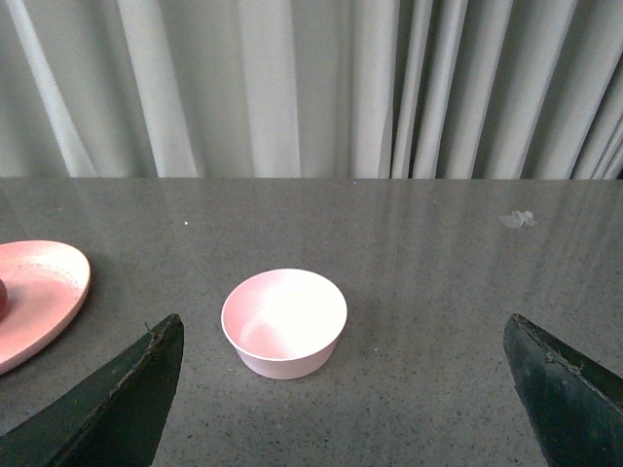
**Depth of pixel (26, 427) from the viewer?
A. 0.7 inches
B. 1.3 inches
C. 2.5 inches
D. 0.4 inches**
C

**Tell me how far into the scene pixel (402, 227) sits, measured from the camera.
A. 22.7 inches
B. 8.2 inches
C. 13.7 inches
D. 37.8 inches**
A

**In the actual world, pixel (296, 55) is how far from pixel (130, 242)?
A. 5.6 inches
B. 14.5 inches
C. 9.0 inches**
B

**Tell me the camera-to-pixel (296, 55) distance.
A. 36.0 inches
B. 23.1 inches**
B

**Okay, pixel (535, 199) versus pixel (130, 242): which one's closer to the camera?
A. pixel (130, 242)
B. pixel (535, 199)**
A

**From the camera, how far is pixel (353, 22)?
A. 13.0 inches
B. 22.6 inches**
B

